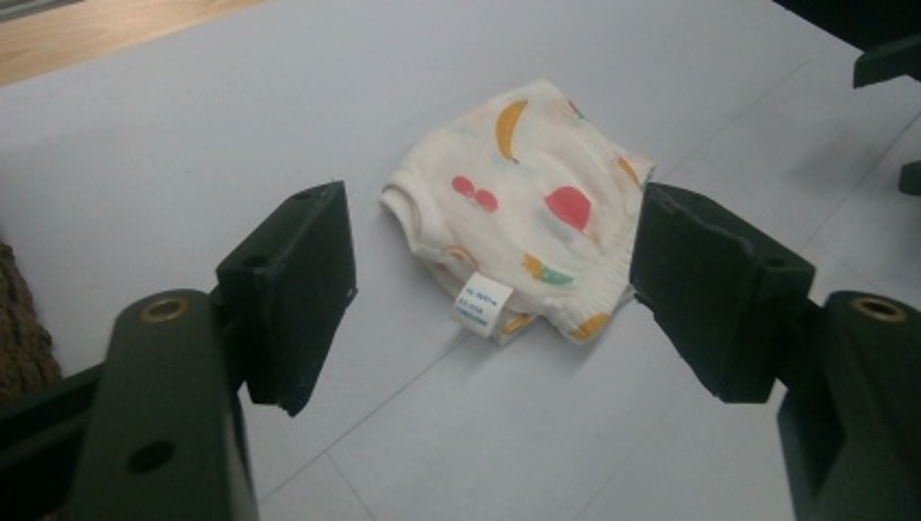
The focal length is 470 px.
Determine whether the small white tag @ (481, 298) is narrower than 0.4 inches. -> No.
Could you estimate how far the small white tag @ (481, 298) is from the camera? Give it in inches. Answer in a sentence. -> The small white tag @ (481, 298) has a depth from the camera of 8.5 inches.
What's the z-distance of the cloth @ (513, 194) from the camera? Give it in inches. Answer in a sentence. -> The cloth @ (513, 194) appears at a camera distance of 11.0 inches.
